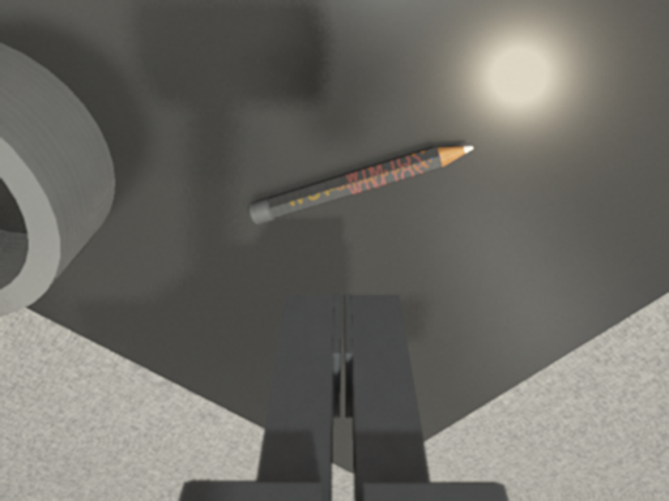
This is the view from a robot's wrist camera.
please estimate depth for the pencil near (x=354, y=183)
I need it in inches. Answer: 7.5 in
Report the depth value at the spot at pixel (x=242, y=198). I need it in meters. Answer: 0.204 m
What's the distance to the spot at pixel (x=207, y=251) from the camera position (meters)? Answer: 0.219 m
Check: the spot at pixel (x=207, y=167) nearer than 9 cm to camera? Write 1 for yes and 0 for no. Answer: 0
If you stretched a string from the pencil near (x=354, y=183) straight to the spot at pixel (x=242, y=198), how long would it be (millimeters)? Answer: 52 mm
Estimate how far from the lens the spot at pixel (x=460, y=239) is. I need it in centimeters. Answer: 21.6 cm
